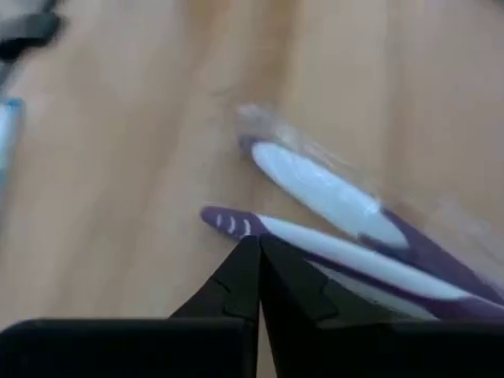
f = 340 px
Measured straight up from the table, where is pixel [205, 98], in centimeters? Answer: 0.0 centimeters
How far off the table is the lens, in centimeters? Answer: 11.0 centimeters
